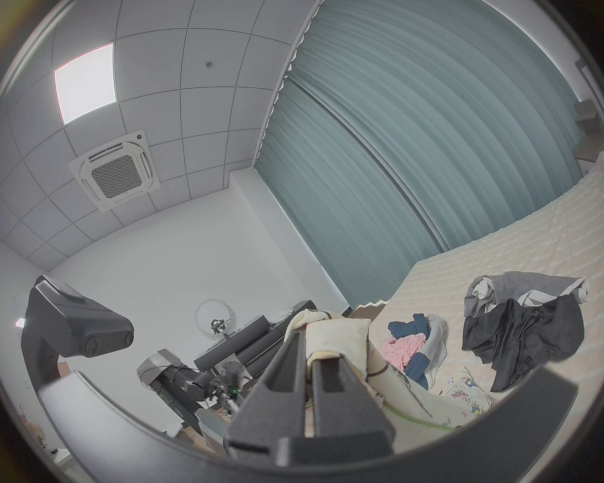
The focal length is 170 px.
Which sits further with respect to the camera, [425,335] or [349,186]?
[349,186]

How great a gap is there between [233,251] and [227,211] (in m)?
0.740

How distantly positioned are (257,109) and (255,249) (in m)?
2.013

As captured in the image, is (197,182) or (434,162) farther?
(197,182)

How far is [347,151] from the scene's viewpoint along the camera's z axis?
4.759ft

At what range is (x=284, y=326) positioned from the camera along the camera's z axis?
190.9 cm

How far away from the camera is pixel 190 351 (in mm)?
1650

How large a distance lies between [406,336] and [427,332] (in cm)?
8.6

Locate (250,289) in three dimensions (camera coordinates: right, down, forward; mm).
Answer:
(-736, 694, 2308)

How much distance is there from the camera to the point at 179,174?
191.8 cm

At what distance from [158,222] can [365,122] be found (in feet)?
9.939

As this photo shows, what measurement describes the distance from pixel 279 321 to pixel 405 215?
190.0 centimetres

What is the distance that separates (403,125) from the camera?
99.2 cm

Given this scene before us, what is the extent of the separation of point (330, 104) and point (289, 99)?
658 millimetres

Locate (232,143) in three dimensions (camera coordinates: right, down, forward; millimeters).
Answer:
(-992, -1401, 2077)

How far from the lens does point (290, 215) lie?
2574 mm

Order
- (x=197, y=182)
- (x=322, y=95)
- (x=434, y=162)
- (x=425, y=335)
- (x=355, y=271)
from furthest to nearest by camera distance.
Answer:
(x=197, y=182), (x=355, y=271), (x=322, y=95), (x=434, y=162), (x=425, y=335)

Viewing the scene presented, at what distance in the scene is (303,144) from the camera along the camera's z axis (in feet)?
5.908

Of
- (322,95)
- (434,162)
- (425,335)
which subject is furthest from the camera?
(322,95)

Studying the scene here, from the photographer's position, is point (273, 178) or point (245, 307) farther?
point (273, 178)

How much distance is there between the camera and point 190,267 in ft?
6.871

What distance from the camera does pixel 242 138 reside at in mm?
2120

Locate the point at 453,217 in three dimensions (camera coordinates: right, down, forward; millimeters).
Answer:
(1162, -182, 1005)
